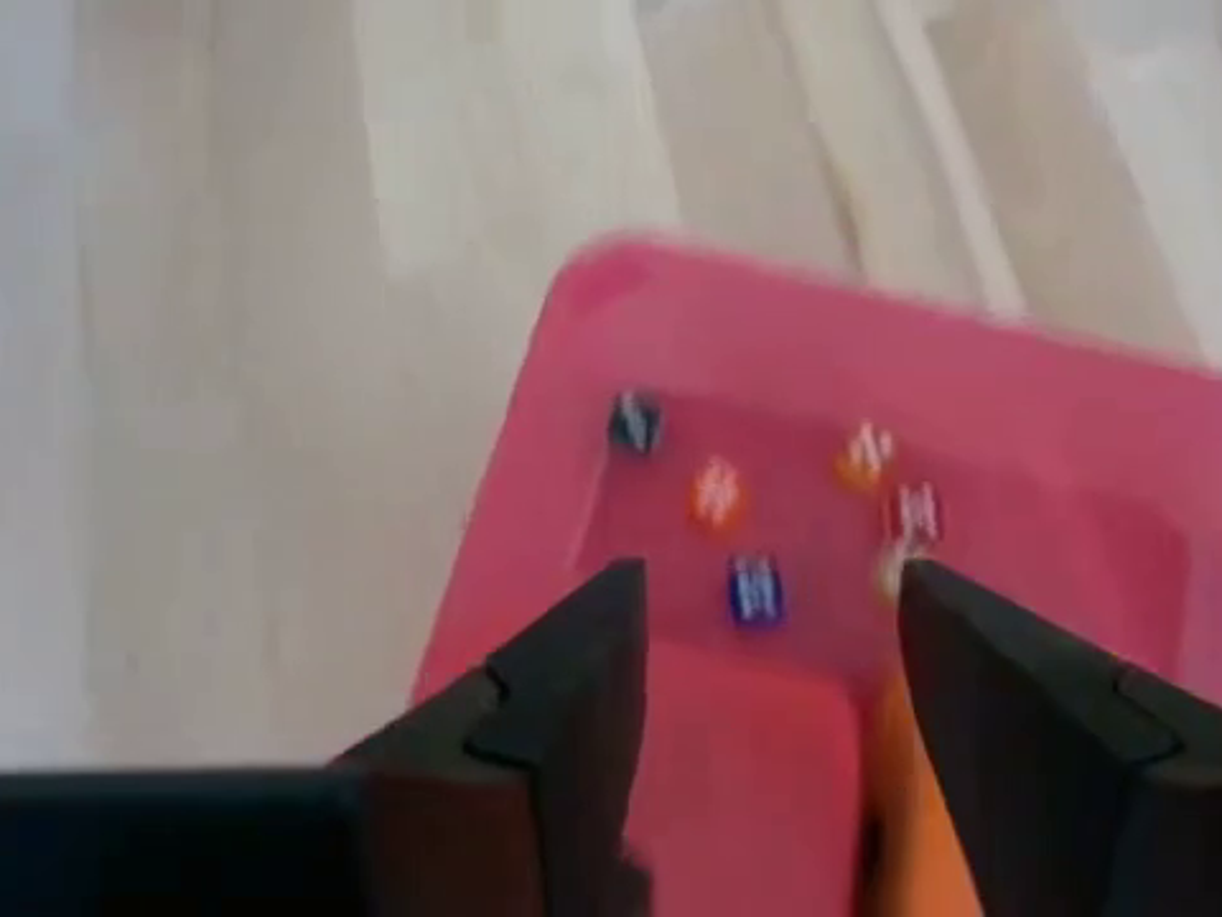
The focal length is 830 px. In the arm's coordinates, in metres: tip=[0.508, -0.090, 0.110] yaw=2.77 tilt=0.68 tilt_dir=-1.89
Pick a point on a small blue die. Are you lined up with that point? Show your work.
Small blue die: pixel (752, 571)
Going straight down, the gripper lands at: (765, 666)
Gap right in the picture ≈ -0.003 m
Gap up in the picture ≈ 0.025 m
Picture right, in the arm's axes = (cos(yaw), sin(yaw)) = (cos(2.77), sin(2.77)) = (-0.932, 0.363)
Picture up, in the arm's axes = (-sin(yaw), cos(yaw)) = (-0.363, -0.932)
Move = gap right * picture right + gap up * picture up = -0.003 * (-0.932, 0.363) + 0.025 * (-0.363, -0.932) = (-0.006, -0.024) m
Target = tip + move = (0.508, -0.090) + (-0.006, -0.024) = (0.502, -0.114) m
Length of the move = sqrt((-0.006)^2 + (-0.024)^2) = 0.025 m
Lined up (within 0.02 m)? 0.025 >= 0.02, so no
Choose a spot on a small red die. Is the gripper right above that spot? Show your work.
Small red die: pixel (910, 500)
Going straight down, the gripper lands at: (765, 666)
Gap right in the picture ≈ 0.042 m
Gap up in the picture ≈ 0.045 m
Picture right, in the arm's axes = (cos(yaw), sin(yaw)) = (cos(2.77), sin(2.77)) = (-0.932, 0.363)
Picture up, in the arm's axes = (-sin(yaw), cos(yaw)) = (-0.363, -0.932)
Move = gap right * picture right + gap up * picture up = 0.042 * (-0.932, 0.363) + 0.045 * (-0.363, -0.932) = (-0.055, -0.027) m
Target = tip + move = (0.508, -0.090) + (-0.055, -0.027) = (0.453, -0.117) m
Length of the move = sqrt((-0.055)^2 + (-0.027)^2) = 0.061 m
Lined up (within 0.02 m)? 0.061 >= 0.02, so no
